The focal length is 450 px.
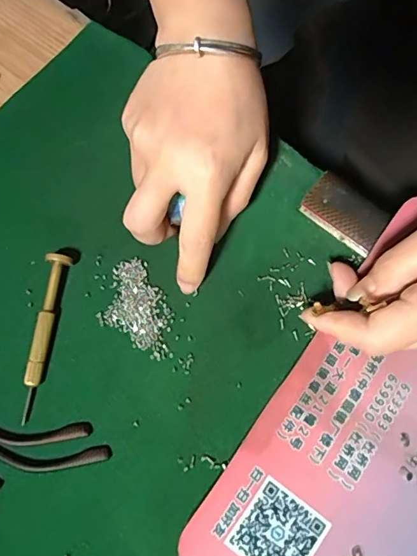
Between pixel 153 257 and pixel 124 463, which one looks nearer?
pixel 124 463

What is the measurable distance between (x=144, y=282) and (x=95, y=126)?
114 mm

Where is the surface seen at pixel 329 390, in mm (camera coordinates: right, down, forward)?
(66, 61, 249)

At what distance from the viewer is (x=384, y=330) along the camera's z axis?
207 millimetres

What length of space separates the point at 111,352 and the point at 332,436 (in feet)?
0.425

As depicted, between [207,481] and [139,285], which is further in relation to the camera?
[139,285]

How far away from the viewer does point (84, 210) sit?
285mm

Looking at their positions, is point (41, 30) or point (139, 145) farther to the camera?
point (41, 30)

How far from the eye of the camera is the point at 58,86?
30.9cm

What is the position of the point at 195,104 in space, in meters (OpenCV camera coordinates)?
(-0.007, -0.085, 0.220)

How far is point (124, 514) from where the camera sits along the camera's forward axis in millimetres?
242

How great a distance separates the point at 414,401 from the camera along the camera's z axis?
0.805ft

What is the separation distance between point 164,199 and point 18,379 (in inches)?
5.22

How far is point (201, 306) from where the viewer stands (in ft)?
0.873

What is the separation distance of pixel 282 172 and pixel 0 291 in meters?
0.185

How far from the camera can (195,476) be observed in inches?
9.57

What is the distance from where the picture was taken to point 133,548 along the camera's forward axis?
0.778 feet

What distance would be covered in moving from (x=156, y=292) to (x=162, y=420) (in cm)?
7.1

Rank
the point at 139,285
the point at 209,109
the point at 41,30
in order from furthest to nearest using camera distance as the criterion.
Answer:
1. the point at 41,30
2. the point at 139,285
3. the point at 209,109

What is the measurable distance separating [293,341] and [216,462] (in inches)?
3.03

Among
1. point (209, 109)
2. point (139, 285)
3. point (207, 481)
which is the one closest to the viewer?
point (209, 109)

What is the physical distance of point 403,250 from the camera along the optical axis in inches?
8.61

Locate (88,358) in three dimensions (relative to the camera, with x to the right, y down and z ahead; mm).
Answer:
(-69, 46, 263)
